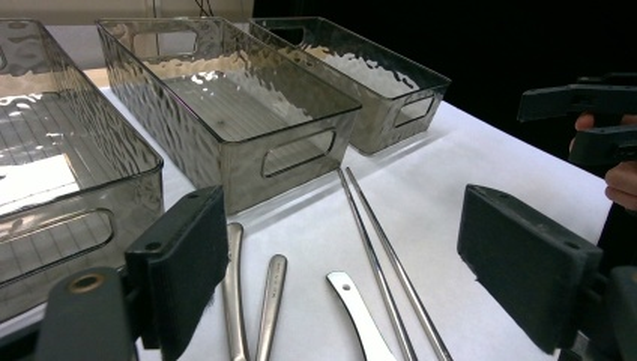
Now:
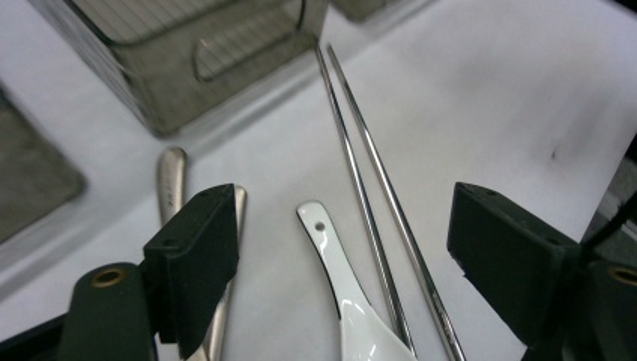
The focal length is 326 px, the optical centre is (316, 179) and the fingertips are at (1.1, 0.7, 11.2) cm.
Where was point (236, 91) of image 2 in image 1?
[282, 191]
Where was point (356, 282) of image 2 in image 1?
[379, 333]
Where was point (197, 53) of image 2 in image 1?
[266, 158]
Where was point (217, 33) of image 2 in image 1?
[276, 150]
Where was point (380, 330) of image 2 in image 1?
out of view
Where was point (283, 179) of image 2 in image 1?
[315, 254]
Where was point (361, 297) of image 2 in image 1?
[384, 347]
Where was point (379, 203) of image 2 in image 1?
[392, 279]
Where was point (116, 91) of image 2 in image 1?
[198, 181]
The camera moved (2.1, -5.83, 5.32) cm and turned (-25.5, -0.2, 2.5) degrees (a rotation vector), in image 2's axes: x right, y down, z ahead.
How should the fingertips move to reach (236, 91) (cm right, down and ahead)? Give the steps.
In image 1: (282, 191)
Lens distortion: small
With the camera's turn undone = (282, 191) rotated by (25.5, 0.2, -2.5) degrees = (277, 40)
Shift in y = 40 - 91 = -51 px
Pixels from centre = 40 - 179 = -139 px
Depth = (focal length * move down - pixels from centre * move ahead) / shift = (326 * (-5.83) - (-139) * 5.32) / (-51) = (-1900.58 - (-739.48)) / (-51) = -1161.1 / (-51) = 22.8 cm
Right of the camera = (x - centre x) * depth / focal length = (236 - 316) * 22.8 / 326 = -5.6 cm
Down from the camera = (y - centre y) * depth / focal length = (91 - 179) * 22.8 / 326 = -6.2 cm
From the fingertips = (right, down, depth) - fingertips = (-5.6, -6.2, 22.8) - (1.1, 0.7, 11.2) = (-6.7, -6.9, 11.6) cm
Would the fingertips close on that exact spot? no
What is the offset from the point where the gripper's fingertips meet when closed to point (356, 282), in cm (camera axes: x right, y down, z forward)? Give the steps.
In image 1: (379, 333)
Lens distortion: small
With the camera's turn undone = (379, 333) rotated by (25.5, 0.2, -2.5) degrees = (377, 175)
Shift in y = 175 - 282 = -107 px
Pixels from centre = 175 - 179 = -4 px
Depth = (focal length * move down - pixels from centre * move ahead) / shift = (326 * (-5.83) - (-4) * 5.32) / (-107) = (-1900.58 - (-21.28)) / (-107) = -1879.3 / (-107) = 17.6 cm
Right of the camera = (x - centre x) * depth / focal length = (356 - 316) * 17.6 / 326 = 2.2 cm
Down from the camera = (y - centre y) * depth / focal length = (282 - 179) * 17.6 / 326 = 5.6 cm
From the fingertips = (right, down, depth) - fingertips = (2.2, 5.6, 17.6) - (1.1, 0.7, 11.2) = (1.1, 4.9, 6.4) cm
Would the fingertips close on that exact spot? no
